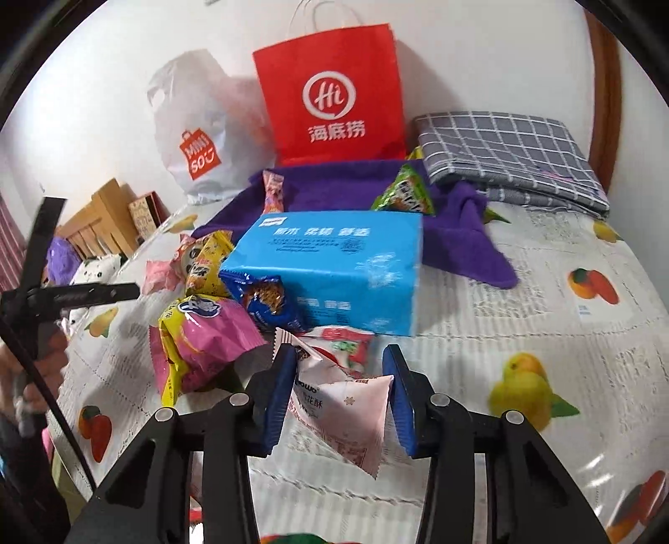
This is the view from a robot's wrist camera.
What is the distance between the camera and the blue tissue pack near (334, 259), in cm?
17.3 cm

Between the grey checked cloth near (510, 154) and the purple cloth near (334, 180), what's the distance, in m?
0.304 m

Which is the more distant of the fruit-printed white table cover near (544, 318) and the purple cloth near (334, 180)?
The purple cloth

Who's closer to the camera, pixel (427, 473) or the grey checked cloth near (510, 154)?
Pixel (427, 473)

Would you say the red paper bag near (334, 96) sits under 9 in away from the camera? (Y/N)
N

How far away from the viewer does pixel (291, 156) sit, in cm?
42.1 cm

